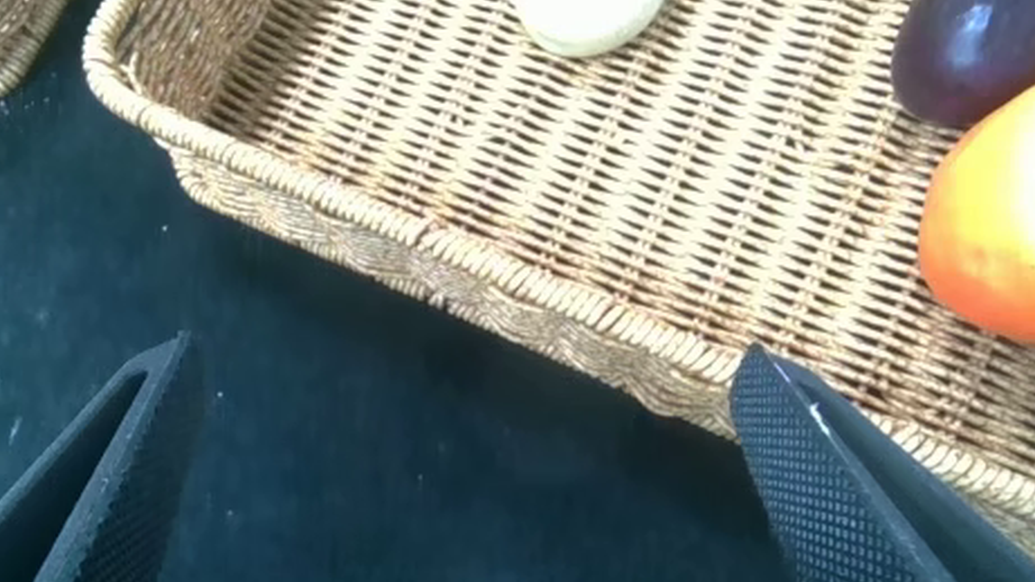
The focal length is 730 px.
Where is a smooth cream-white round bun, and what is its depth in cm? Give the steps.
Pixel: (580, 21)
Opposite edges: (521, 22), (649, 22)
Span in the image = 649 - 521 = 128 px
Physical span ≈ 4.5 cm
Distance from the camera = focal length × physical span / span in the image = 730 × 4.5 / 128 = 25.7 cm
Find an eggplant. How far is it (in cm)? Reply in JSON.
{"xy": [984, 41], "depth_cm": 21.0}
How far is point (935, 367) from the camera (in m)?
0.235
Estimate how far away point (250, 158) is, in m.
0.215
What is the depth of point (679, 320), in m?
0.250
